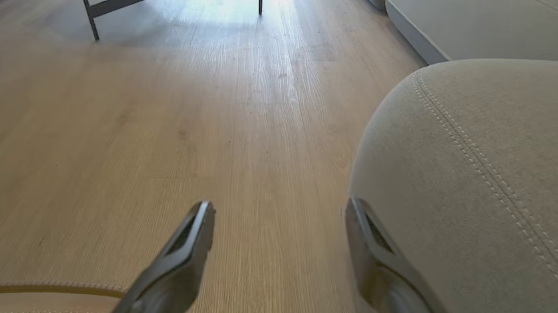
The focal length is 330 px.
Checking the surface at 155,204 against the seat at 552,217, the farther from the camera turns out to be the surface at 155,204.
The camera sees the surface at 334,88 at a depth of 1007 mm.
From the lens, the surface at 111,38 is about 1240 mm away.
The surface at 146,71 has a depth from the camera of 1044 mm.
